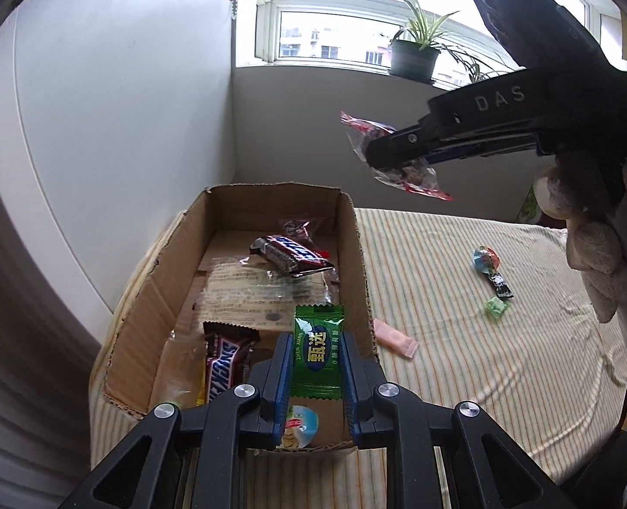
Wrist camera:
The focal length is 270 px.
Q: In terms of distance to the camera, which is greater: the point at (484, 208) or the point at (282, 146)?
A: the point at (484, 208)
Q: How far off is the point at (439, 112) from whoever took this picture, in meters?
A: 0.084 m
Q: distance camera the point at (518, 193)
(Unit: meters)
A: 0.810 m
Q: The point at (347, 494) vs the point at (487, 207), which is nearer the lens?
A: the point at (347, 494)
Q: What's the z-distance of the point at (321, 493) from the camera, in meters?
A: 0.124 m
